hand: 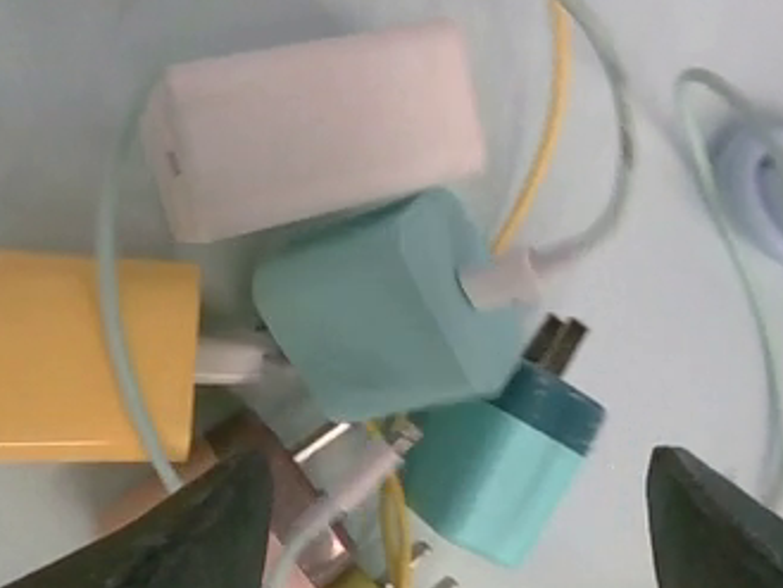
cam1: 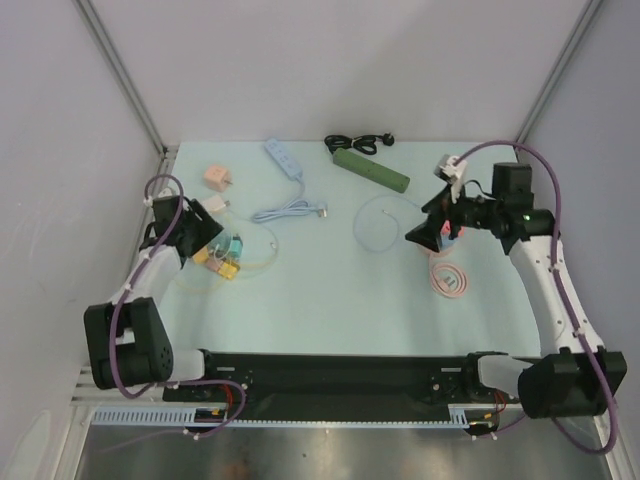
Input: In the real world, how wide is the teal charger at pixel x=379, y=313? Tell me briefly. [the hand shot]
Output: The teal charger at pixel x=379, y=313 is roughly 4.6 cm across.
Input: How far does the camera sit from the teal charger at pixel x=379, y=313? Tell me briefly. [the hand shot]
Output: The teal charger at pixel x=379, y=313 sits 18.2 cm from the camera.
